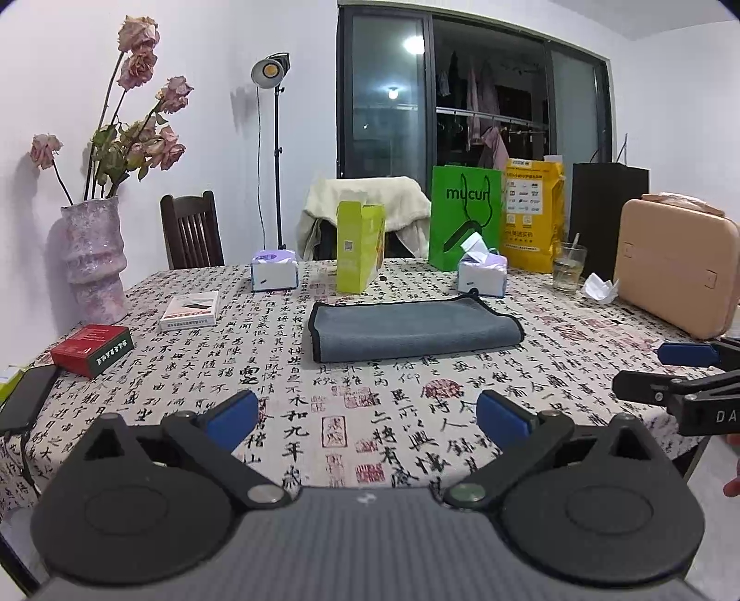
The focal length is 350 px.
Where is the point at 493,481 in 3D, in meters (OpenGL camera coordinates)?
(0.026, -0.036, -0.062)

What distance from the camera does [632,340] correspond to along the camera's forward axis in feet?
1.49

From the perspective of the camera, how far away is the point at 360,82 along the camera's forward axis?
2.03 metres

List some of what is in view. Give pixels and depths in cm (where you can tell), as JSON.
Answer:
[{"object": "glass", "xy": [568, 268]}, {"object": "pink case", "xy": [675, 273]}, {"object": "lime box", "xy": [360, 252], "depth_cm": 66.2}, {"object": "grey towel", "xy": [412, 328], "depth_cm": 46.8}, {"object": "vase", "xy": [95, 259], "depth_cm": 47.6}, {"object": "yellow bag", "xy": [534, 217], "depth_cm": 83.1}]

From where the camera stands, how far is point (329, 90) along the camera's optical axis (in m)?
1.91

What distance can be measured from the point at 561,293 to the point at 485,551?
31.01 inches

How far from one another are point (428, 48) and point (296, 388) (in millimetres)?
2520

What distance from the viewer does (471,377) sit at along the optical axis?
392 millimetres

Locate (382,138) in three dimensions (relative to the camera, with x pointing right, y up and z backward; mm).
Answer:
(104, 1184, -2221)

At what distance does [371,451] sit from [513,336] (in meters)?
0.28

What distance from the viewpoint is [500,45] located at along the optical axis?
7.299ft

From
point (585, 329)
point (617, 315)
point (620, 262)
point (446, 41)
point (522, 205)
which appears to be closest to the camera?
point (585, 329)

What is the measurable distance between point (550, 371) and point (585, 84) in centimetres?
309.4

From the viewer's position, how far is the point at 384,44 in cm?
191.3

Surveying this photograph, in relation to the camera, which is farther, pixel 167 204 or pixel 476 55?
pixel 476 55

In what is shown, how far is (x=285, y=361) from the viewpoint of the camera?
432 mm

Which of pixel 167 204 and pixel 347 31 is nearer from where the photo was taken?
pixel 167 204

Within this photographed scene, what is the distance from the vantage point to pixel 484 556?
41 millimetres
